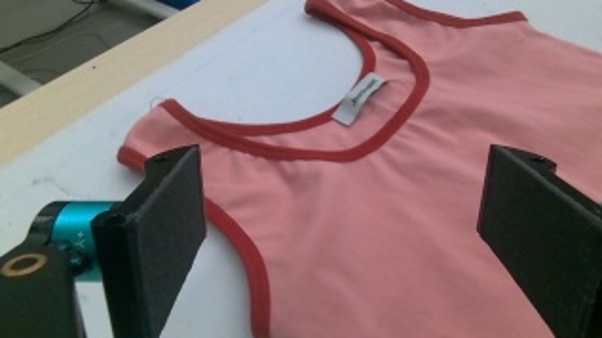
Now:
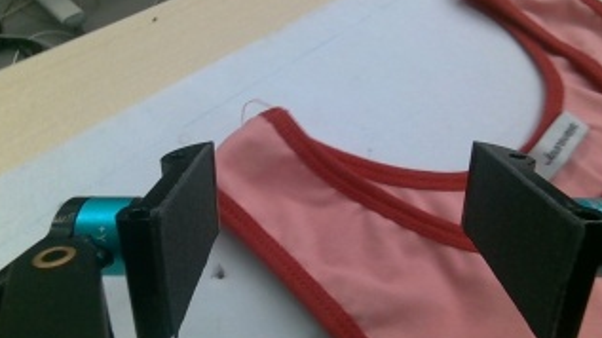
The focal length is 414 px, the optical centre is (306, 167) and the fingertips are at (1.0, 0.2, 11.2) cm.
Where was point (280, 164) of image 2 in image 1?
[173, 131]
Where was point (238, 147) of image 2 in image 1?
[144, 125]
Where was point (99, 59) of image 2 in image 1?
[56, 99]
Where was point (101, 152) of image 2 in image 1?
[59, 149]
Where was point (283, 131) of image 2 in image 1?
[172, 112]
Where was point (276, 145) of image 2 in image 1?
[167, 119]
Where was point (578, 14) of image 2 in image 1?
[389, 11]
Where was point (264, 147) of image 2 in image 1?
[160, 122]
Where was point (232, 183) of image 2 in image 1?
[142, 146]
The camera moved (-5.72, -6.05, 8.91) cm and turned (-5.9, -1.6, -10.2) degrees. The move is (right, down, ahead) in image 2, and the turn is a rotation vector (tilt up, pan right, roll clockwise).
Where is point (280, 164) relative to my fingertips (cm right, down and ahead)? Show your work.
Match in image 1: (173, 131)
Lens distortion: small
Corrected for the turn = (173, 131) rotated by (5.9, 1.6, 10.2) degrees = (196, 66)
Shift in y = 66 − 164 = -98 px
Pixels from centre = 66 − 167 = -101 px
Depth = (focal length × move down − pixels from centre × move ahead) ÷ shift = (414 × (-6.05) − (-101) × 8.91) ÷ (-98) = (-2504.7 − (-899.91)) ÷ (-98) = -1604.79 ÷ (-98) = 16.4 cm
Right of the camera = (x − centre x) × depth ÷ focal length = (280 − 306) × 16.4 ÷ 414 = -1.0 cm
Down from the camera = (y − centre y) × depth ÷ focal length = (164 − 167) × 16.4 ÷ 414 = -0.1 cm
From the fingertips = (right, down, depth) − fingertips = (-1.0, -0.1, 16.4) − (1.0, 0.2, 11.2) = (-2.0, -0.3, 5.2) cm
Is that point where the fingertips would close? no
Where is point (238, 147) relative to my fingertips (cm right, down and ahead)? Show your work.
Match in image 1: (144, 125)
Lens distortion: small
Corrected for the turn = (144, 125) rotated by (5.9, 1.6, 10.2) degrees = (168, 55)
Shift in y = 55 − 147 = -92 px
Pixels from centre = 55 − 167 = -112 px
Depth = (focal length × move down − pixels from centre × move ahead) ÷ shift = (414 × (-6.05) − (-112) × 8.91) ÷ (-92) = (-2504.7 − (-997.92)) ÷ (-92) = -1506.78 ÷ (-92) = 16.4 cm
Right of the camera = (x − centre x) × depth ÷ focal length = (238 − 306) × 16.4 ÷ 414 = -2.7 cm
Down from the camera = (y − centre y) × depth ÷ focal length = (147 − 167) × 16.4 ÷ 414 = -0.8 cm
From the fingertips = (right, down, depth) − fingertips = (-2.7, -0.8, 16.4) − (1.0, 0.2, 11.2) = (-3.7, -1.0, 5.2) cm
Is that point where the fingertips would close? no
